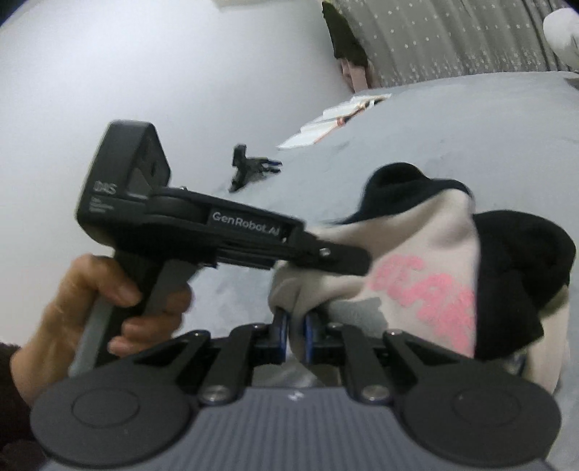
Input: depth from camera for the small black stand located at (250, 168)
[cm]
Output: about 94.1 cm
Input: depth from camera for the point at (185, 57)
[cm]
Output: about 142.3 cm
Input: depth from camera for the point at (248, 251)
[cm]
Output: about 15.5 cm
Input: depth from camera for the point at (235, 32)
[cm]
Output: about 155.8 cm
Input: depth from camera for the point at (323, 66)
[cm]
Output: about 206.6 cm
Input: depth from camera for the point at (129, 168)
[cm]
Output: about 13.9 cm
